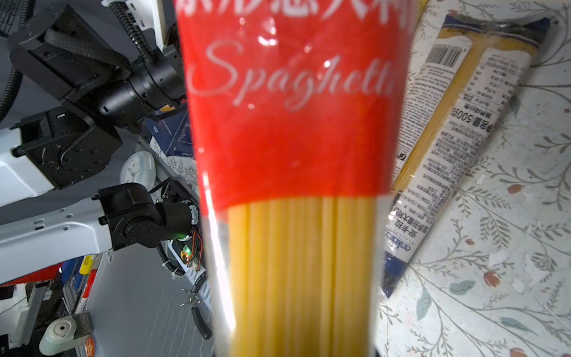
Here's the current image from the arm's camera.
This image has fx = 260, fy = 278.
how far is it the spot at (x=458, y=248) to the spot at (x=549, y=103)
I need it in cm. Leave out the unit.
15
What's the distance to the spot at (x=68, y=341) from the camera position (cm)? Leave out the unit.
70
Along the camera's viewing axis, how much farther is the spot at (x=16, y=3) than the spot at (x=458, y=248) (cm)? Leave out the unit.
18
